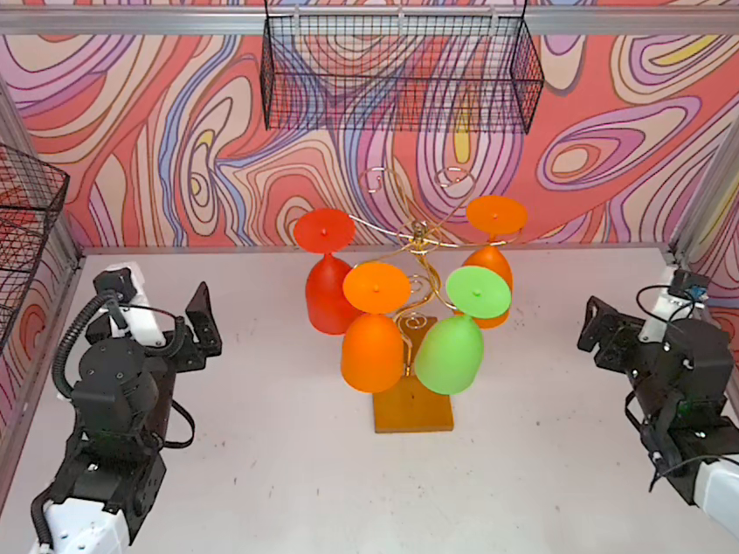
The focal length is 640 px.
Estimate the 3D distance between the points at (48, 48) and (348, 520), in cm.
82.9
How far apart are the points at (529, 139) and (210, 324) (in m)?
0.713
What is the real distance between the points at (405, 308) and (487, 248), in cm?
15.2
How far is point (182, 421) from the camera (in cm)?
70.9
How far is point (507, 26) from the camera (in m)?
0.917
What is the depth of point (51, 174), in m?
0.867
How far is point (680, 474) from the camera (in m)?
0.626
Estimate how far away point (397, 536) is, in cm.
88.6
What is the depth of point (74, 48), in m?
0.970
